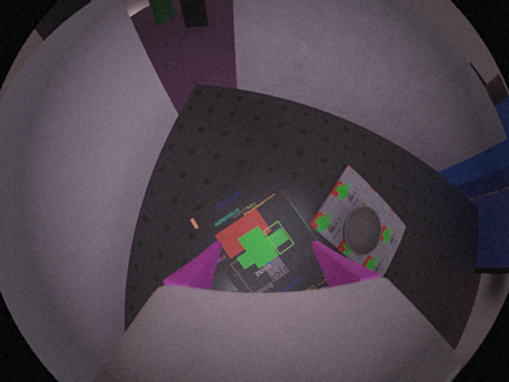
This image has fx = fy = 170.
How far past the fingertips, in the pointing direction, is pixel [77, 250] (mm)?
34 mm.
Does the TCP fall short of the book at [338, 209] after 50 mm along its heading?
Yes.
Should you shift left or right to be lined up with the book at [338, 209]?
Right.
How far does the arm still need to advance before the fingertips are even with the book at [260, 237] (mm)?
97 mm.
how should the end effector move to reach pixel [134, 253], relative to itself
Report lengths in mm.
Left: 220 mm, then down: 79 mm, then forward: 82 mm.
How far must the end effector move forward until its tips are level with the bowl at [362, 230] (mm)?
104 mm.
